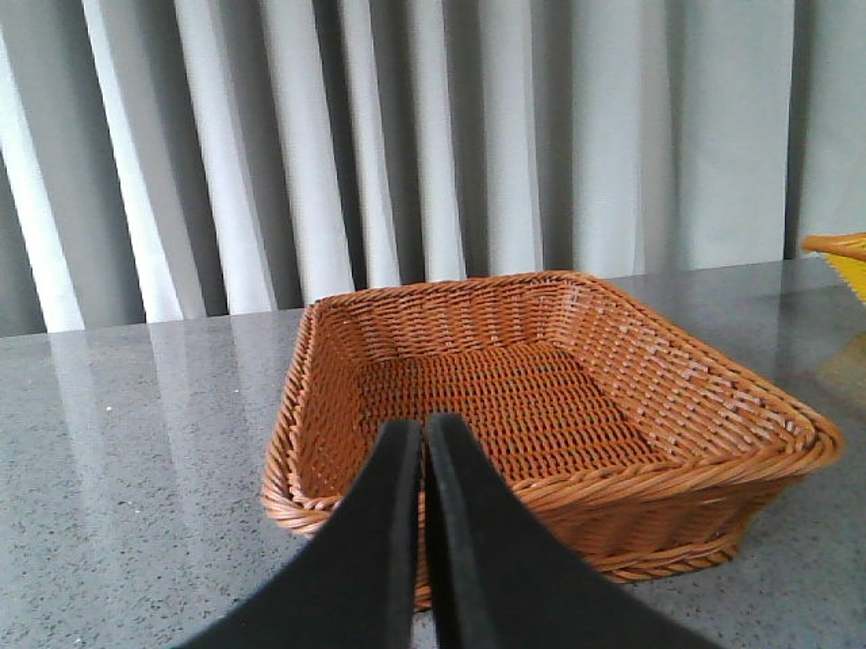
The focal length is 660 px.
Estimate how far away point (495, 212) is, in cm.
77.9
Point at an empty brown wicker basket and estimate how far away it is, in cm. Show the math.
Position in the image: (758, 404)
Endpoints: (288, 380), (831, 462)
Apparent size = √((831 - 288)² + (462 - 380)²) = 549 px
Actual size ≈ 26.6 cm
Depth = focal length · actual size / apparent size = 660 · 26.6 / 549 = 32.0 cm
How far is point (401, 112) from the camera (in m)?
0.74
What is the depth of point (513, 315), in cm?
56.4
